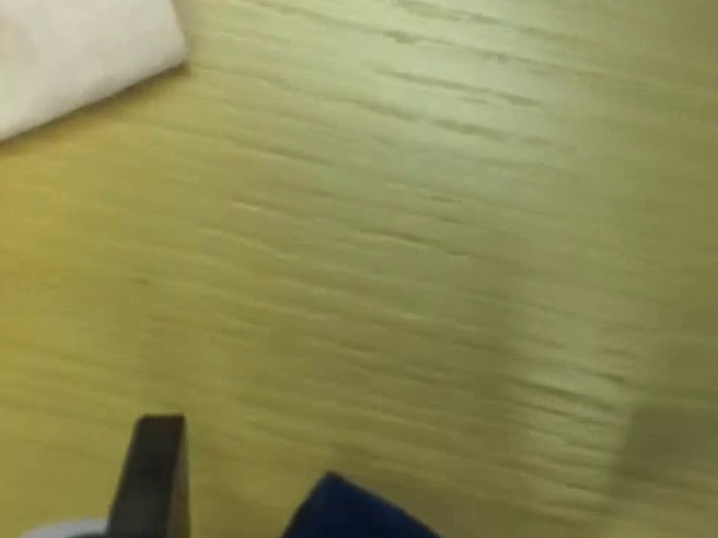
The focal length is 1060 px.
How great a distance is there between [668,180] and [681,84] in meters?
0.019

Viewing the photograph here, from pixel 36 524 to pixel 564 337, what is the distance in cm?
10.5

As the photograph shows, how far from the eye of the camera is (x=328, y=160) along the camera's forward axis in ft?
0.665

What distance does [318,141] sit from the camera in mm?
203

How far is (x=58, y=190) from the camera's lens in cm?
20.1

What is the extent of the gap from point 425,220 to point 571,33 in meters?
0.045

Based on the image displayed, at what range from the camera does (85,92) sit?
0.199 m

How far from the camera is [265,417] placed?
196 millimetres

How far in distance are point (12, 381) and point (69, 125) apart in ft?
0.166

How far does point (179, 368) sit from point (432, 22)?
8.2cm

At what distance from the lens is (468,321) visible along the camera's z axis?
7.84 inches

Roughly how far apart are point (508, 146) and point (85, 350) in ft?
0.292

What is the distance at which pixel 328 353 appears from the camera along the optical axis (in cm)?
19.8

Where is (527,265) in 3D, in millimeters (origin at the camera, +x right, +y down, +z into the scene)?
(31, 0, 201)

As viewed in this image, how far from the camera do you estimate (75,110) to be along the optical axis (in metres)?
0.203

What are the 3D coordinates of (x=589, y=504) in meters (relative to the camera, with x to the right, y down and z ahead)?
(0.042, 0.043, 0.195)

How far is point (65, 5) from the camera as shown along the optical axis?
0.649 ft

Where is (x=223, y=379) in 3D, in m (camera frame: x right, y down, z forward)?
(-0.026, 0.021, 0.197)
